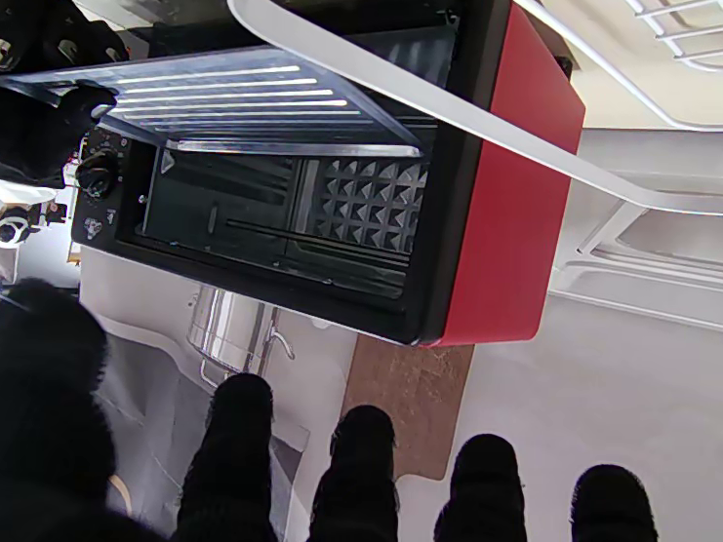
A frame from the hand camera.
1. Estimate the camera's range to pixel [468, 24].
About 24.0 centimetres
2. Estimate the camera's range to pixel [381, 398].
About 61.2 centimetres
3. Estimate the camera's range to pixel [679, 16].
About 25.8 centimetres
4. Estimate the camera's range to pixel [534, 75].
About 27.3 centimetres
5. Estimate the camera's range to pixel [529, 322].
About 34.7 centimetres
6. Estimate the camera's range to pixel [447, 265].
About 24.1 centimetres
